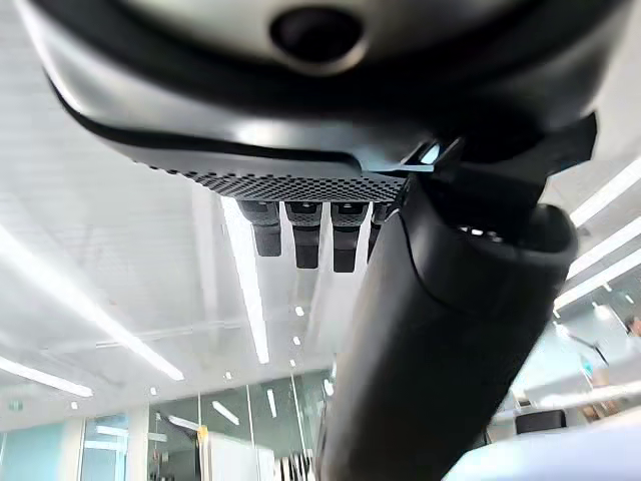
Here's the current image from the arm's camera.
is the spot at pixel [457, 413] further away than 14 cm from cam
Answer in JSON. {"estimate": false}
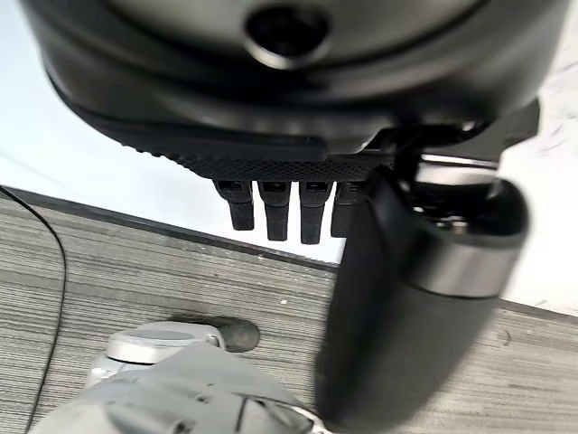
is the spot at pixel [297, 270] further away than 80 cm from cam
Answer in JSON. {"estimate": false}
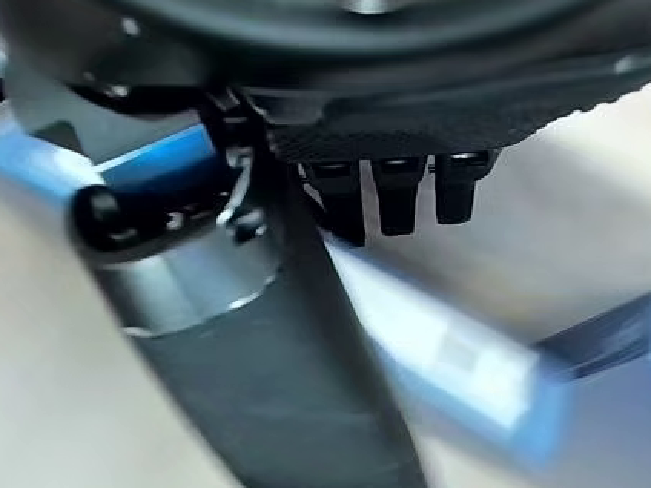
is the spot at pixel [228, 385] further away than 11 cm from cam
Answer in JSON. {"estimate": false}
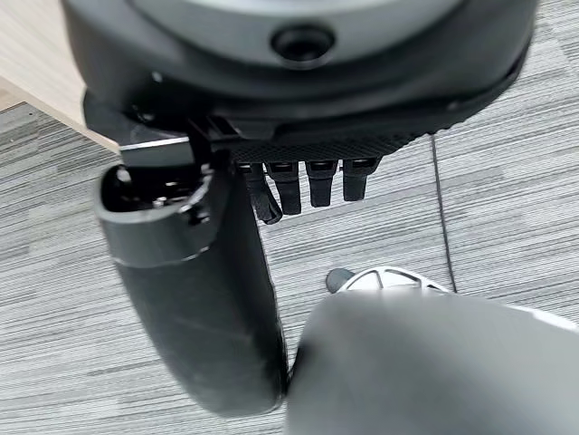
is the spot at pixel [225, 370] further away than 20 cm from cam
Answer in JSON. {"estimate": false}
